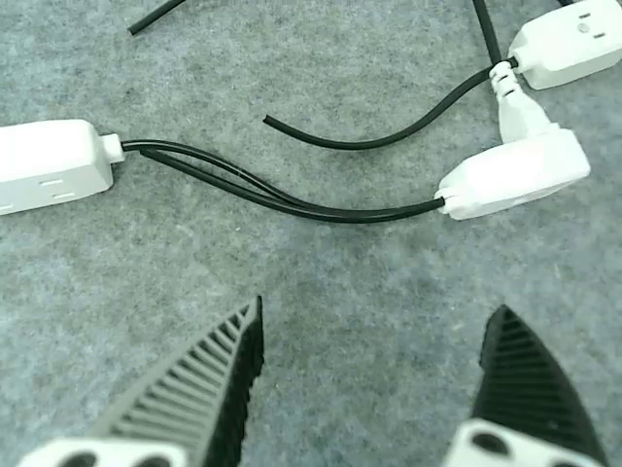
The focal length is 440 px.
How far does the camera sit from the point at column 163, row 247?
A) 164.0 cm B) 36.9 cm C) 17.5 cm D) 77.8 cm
C) 17.5 cm
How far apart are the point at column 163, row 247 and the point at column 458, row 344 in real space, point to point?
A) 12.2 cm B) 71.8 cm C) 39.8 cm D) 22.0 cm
A) 12.2 cm
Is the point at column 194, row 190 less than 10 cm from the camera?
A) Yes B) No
B) No
